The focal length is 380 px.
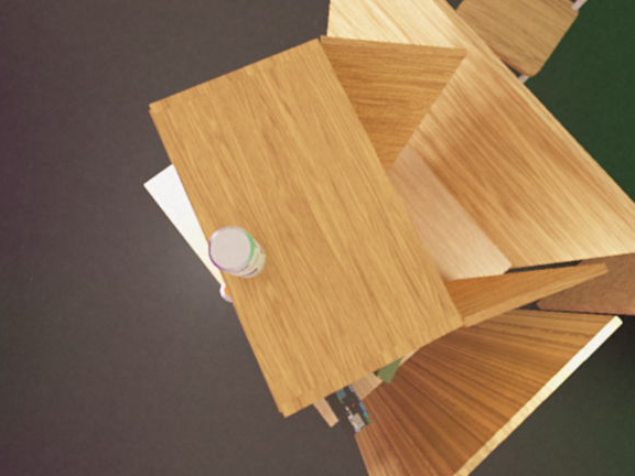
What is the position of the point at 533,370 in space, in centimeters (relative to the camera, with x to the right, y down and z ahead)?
(57.0, 35.1, 101.3)

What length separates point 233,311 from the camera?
1.85 meters

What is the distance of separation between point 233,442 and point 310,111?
1.66m

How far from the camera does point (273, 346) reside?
0.55 metres

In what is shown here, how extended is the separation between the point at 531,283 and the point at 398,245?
0.25 m

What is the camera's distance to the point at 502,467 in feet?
5.87

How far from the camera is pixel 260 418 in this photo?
1.79 meters

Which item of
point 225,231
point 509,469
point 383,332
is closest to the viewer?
point 225,231

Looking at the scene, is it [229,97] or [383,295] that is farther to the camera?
[229,97]

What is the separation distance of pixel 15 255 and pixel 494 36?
2397 millimetres

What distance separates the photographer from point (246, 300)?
0.56 metres

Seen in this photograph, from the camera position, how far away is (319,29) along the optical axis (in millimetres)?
2089

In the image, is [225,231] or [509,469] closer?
[225,231]

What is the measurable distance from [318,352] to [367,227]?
196 millimetres

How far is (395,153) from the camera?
1076 mm

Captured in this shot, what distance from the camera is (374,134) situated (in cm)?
96.2

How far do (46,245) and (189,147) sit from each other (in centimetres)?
169.6

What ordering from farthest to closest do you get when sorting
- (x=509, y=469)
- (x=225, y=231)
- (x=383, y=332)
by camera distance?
(x=509, y=469), (x=383, y=332), (x=225, y=231)

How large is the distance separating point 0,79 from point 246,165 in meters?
2.18

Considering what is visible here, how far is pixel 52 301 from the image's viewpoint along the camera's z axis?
1830mm

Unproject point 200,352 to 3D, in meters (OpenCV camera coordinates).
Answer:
(-0.549, 0.533, 1.820)

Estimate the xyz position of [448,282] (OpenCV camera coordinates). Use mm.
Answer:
(393, 134, 1151)
